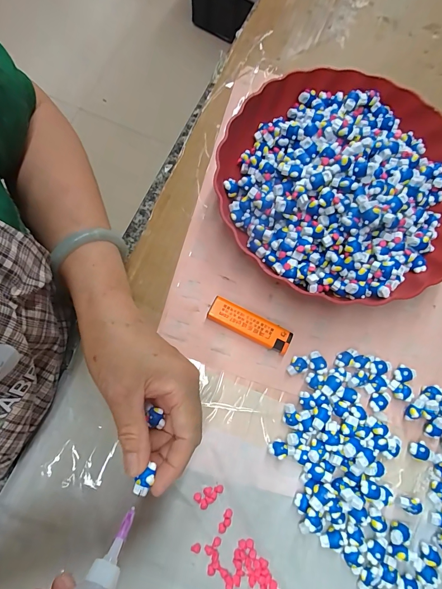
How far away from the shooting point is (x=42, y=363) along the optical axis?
9.96 inches

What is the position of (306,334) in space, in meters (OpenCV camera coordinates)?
(0.082, 0.042, 0.314)

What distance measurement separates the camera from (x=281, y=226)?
32.3 cm

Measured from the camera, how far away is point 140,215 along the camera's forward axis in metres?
0.353

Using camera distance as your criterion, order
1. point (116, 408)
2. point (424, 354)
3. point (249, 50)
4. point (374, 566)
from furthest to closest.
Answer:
point (249, 50) → point (424, 354) → point (374, 566) → point (116, 408)

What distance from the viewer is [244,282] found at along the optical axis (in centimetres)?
32.7

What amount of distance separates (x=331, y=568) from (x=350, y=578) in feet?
0.056

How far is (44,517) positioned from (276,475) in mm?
197

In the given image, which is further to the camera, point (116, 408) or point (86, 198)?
point (86, 198)

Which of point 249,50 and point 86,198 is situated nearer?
point 86,198

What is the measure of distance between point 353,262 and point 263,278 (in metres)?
0.083

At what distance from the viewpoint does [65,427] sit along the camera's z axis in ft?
0.877

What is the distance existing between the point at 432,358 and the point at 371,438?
10.7 centimetres

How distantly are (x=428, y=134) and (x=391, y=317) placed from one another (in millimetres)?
194

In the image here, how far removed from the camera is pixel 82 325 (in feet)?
0.728

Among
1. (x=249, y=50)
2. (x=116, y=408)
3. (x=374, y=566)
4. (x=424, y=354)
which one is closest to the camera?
(x=116, y=408)

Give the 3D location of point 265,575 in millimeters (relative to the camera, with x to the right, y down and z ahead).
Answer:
(36, 227, 240)

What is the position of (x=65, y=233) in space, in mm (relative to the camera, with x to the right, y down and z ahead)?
(-123, -46, 258)

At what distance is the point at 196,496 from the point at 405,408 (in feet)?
0.669

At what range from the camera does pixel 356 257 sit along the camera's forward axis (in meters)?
0.297

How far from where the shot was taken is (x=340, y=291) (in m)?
0.303

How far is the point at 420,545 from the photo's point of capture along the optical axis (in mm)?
257

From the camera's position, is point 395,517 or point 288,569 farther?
point 395,517
